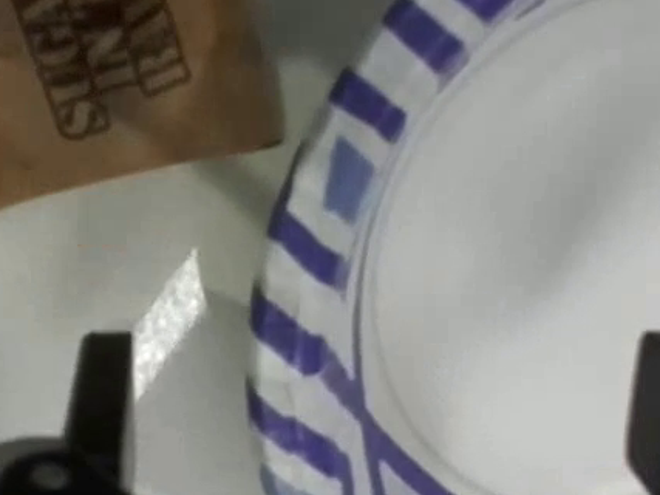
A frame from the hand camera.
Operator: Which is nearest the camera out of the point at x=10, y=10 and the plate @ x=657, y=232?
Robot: the point at x=10, y=10
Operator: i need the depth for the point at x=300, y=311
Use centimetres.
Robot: 15.6 cm
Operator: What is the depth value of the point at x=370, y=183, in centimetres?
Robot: 15.4 cm
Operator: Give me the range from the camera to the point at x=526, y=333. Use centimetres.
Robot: 21.2 cm
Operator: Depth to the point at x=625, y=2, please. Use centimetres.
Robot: 19.5 cm
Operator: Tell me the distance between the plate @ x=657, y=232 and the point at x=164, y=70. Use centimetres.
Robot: 9.6 cm
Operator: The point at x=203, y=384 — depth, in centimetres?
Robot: 20.1 cm
